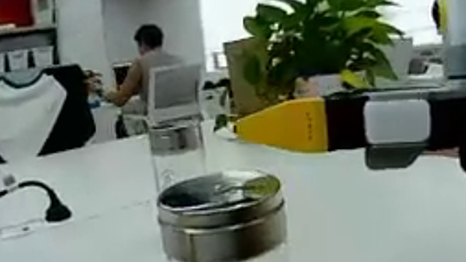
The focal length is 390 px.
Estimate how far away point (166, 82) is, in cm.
257.8
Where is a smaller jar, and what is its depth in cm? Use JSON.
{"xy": [174, 142], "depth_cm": 36.6}
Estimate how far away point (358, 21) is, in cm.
78.9
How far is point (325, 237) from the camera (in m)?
0.356
